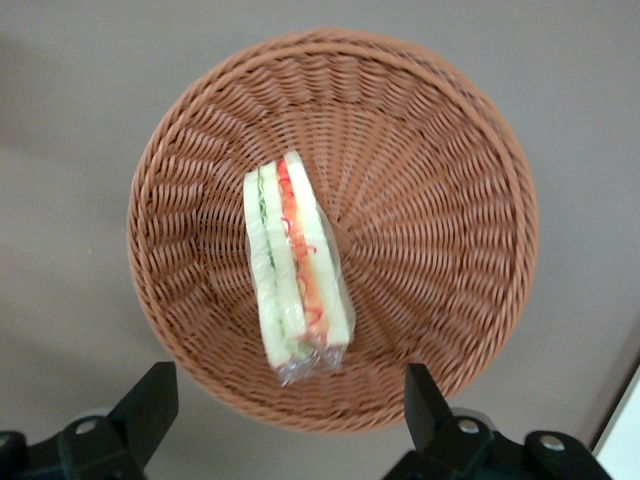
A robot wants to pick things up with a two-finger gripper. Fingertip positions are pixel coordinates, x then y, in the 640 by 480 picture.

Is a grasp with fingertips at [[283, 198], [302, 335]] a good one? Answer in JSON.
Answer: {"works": false, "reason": "finger_hits_object"}

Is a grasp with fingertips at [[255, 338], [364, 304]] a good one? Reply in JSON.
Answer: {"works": true}

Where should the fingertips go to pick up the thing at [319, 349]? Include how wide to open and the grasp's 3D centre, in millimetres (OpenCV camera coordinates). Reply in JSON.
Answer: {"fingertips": [[236, 276], [345, 236]], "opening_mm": 74, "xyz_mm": [-20, 7, 245]}

